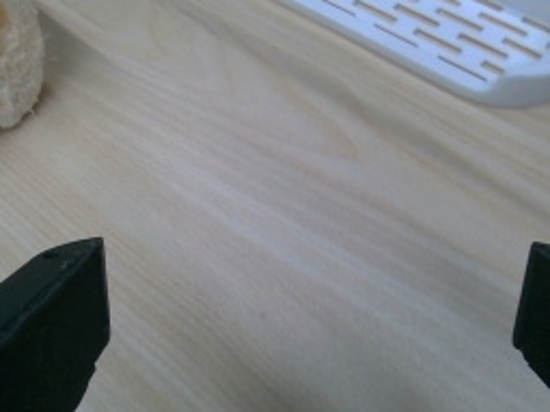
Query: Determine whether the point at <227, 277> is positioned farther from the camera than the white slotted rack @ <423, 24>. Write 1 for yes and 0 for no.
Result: 0
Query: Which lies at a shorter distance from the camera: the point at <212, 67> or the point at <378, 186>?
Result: That's the point at <378, 186>.
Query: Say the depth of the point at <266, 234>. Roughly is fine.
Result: Somewhere near 0.16 m.
